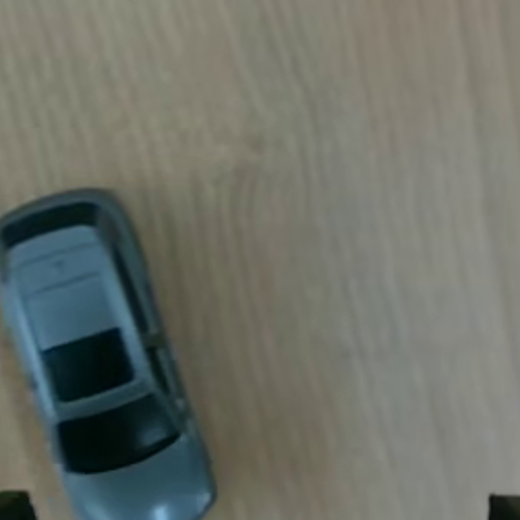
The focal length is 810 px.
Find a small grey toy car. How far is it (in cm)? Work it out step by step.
Location: (96, 367)
Edge pixels: (34, 392), (170, 348)
Span in the image = √((170 - 34)² + (392 - 348)²) = 143 px
Actual span ≈ 2.4 cm
Depth = focal length × actual span / span in the image = 810 × 2.4 / 143 = 13.6 cm
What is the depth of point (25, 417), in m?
0.157
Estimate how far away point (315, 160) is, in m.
0.170
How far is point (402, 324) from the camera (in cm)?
17.4
